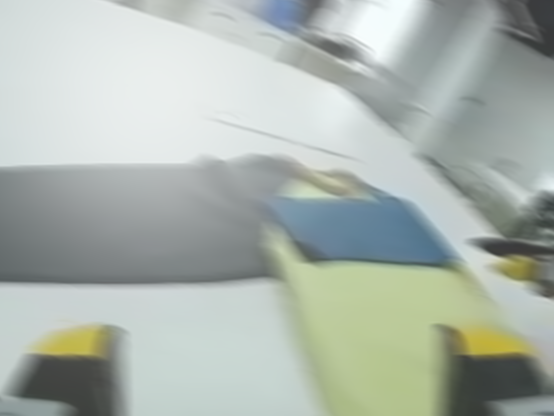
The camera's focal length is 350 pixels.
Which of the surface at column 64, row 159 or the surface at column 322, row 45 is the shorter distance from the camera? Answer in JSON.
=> {"value": "surface at column 64, row 159"}
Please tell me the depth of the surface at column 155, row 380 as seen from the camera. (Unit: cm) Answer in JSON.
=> {"value_cm": 16.5}
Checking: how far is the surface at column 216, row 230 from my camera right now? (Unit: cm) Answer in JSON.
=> {"value_cm": 29.0}
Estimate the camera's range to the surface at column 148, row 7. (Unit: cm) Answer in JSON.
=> {"value_cm": 346.0}
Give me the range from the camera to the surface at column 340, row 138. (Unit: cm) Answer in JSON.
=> {"value_cm": 70.4}
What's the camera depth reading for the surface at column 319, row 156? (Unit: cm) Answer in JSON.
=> {"value_cm": 56.0}
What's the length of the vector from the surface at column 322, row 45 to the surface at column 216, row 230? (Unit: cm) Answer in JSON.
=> {"value_cm": 279.5}
